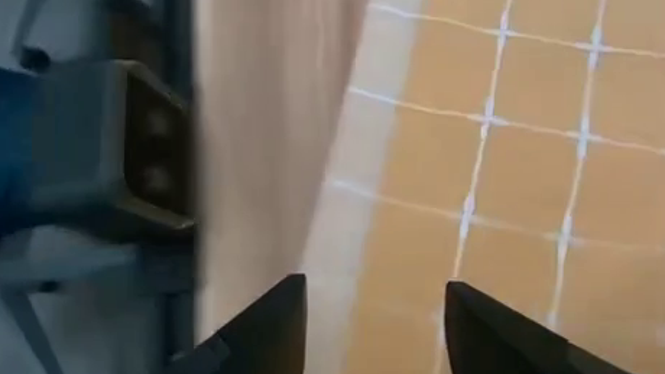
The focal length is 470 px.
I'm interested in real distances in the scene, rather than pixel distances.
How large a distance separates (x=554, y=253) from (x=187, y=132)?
131mm

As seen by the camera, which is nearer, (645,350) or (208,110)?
(645,350)

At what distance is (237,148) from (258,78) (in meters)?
0.03

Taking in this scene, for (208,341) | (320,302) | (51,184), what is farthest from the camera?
(320,302)

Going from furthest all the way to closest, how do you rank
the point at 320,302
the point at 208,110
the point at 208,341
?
1. the point at 208,110
2. the point at 320,302
3. the point at 208,341

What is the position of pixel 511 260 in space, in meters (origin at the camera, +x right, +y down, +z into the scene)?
(0.055, 0.023, 0.142)

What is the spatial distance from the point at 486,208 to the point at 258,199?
0.08 metres

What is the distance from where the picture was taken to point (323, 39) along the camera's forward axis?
0.574 feet

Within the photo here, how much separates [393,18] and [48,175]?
124 millimetres

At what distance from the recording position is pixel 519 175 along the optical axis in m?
0.15

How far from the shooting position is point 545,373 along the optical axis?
0.06 m

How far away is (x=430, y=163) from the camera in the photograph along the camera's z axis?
0.15 m

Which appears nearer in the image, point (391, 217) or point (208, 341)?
point (208, 341)

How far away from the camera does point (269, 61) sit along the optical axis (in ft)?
0.58

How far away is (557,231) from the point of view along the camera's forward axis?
142 millimetres

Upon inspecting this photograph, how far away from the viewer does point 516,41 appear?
162mm

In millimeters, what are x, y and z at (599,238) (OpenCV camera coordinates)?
(81, 16, 140)

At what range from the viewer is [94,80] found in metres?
0.13

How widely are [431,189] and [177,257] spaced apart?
0.09m

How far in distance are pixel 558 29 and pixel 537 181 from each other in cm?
5.5

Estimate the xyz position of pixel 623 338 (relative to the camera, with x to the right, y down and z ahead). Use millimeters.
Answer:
(84, 44, 131)

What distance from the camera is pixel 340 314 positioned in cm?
14.6

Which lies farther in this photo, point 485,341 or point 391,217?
point 391,217
